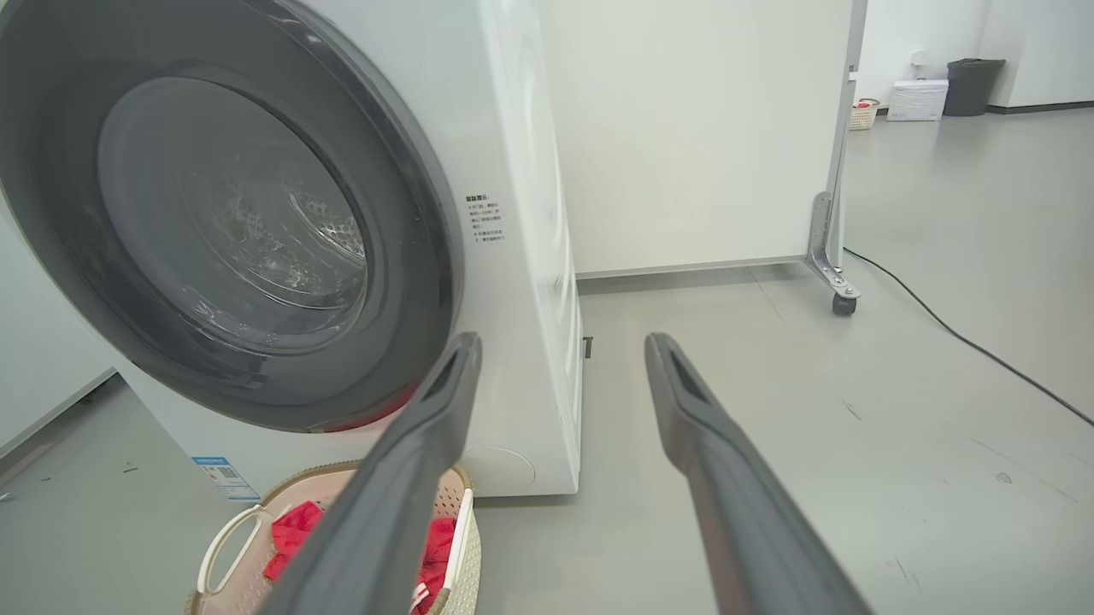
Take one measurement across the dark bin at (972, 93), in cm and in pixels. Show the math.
Real span ~ 27.9 cm
Endpoints: (971, 116), (976, 58)
Span in the image = sqrt((976 - 971)**2 + (116 - 58)**2) = 58 px
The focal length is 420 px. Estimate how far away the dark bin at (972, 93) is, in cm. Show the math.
Distance = focal length * real span / span in the image = 420 * 27.9 / 58 = 202.0 cm
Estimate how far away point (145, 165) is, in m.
0.41
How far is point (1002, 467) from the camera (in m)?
0.55
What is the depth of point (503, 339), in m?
0.45
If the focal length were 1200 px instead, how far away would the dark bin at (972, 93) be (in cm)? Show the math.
Distance = focal length * real span / span in the image = 1200 * 27.9 / 58 = 577.2 cm
